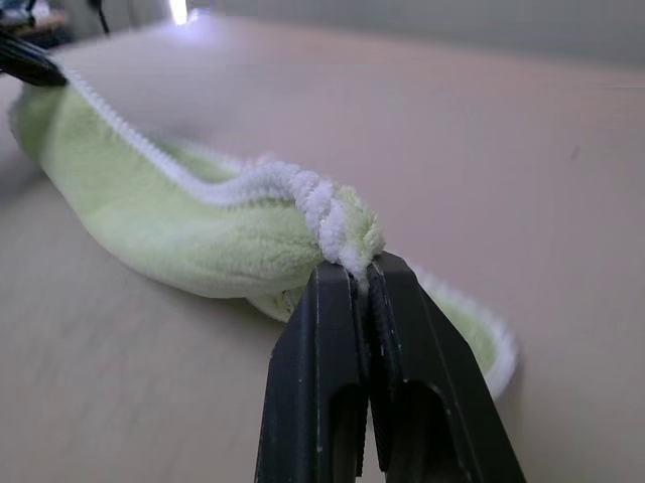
How much is the distance from the spot at (88, 394) to the spot at (423, 299)? Report lengths in centimetres. Just the number.
=> 21.0
The spot at (28, 288) is how far from the spot at (269, 390)? Report lengths in centimetres. Just the number.
=> 28.4
How much distance lies between the spot at (125, 387) and the spot at (298, 236), point to point? Report lengths in centimetres. Just the number.
=> 16.1
Is the gap between the camera and the spot at (423, 299) smaller than 10 cm?
=> yes
Which sits closer to the camera, the spot at (125, 387) or the spot at (269, 390), in this frame?
=> spot at (269, 390)
Looking at this photo, what's the depth of the spot at (28, 288)? Report lengths in centimetres. Just the number.
=> 27.1
Depth of the spot at (383, 261) from the viewer? Report lengths in centimetres. Just the number.
=> 8.2
Work out how far the spot at (88, 394) is from the camera's viewpoint. Report lengths in centimetres. Just the number.
=> 20.9
